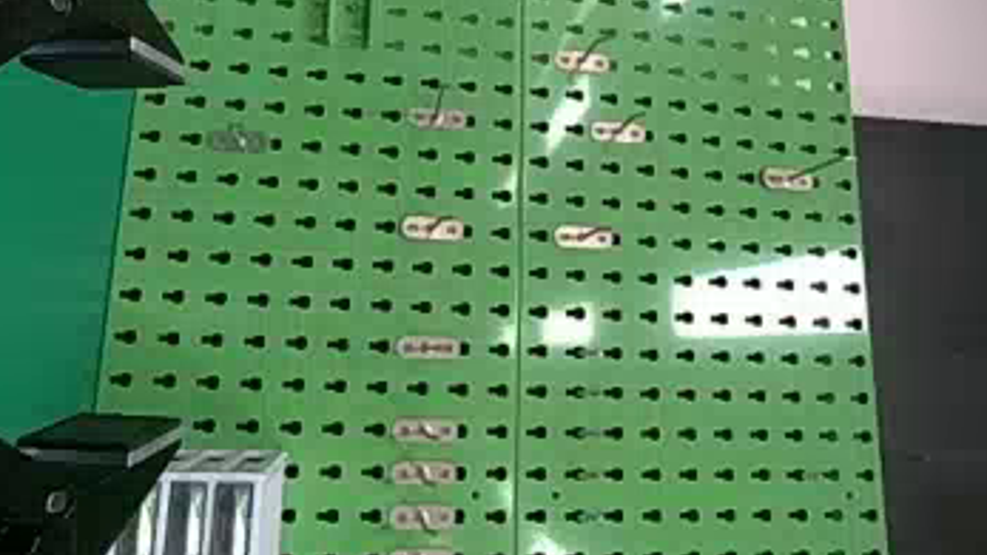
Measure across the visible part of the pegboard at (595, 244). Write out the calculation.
True size ~ 98.1 cm
Edges: (120, 244), (860, 244)
Size in pixels = 860 - 120 = 740 px
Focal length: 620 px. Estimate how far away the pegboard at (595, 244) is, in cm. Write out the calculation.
Distance from the camera = focal length * true size / size in pixels = 620 * 98.1 / 740 = 82.2 cm
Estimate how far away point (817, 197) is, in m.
0.862
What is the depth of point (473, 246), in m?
0.791
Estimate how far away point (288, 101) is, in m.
0.794
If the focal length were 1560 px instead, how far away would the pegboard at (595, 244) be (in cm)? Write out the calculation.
Distance from the camera = focal length * true size / size in pixels = 1560 * 98.1 / 740 = 206.8 cm
